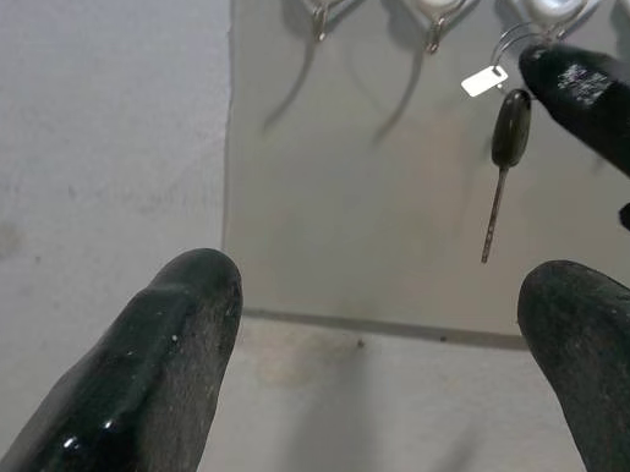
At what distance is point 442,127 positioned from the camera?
0.280 m

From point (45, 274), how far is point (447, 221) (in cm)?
26.3

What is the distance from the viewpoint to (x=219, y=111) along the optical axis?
299 millimetres

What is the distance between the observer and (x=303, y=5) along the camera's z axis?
27.6cm

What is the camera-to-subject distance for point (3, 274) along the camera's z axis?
0.346 m

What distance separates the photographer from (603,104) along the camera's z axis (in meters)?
0.175

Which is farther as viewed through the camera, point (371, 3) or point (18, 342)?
point (18, 342)

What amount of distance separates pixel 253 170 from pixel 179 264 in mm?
214

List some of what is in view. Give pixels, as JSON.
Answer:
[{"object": "black-headed key", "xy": [508, 146]}, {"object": "wire ring", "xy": [516, 39]}, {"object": "small white tag", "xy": [483, 81]}]

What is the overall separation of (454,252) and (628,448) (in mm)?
237

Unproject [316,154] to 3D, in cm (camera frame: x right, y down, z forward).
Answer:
(0.1, -4.8, 29.5)

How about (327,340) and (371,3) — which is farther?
(327,340)

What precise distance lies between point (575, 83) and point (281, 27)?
0.540 ft

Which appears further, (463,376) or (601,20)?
(463,376)

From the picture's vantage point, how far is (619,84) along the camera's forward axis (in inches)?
6.72

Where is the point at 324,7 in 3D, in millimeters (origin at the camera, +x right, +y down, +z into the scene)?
(6, -125, 274)

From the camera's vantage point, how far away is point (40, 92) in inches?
12.26

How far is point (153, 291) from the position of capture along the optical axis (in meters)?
0.080
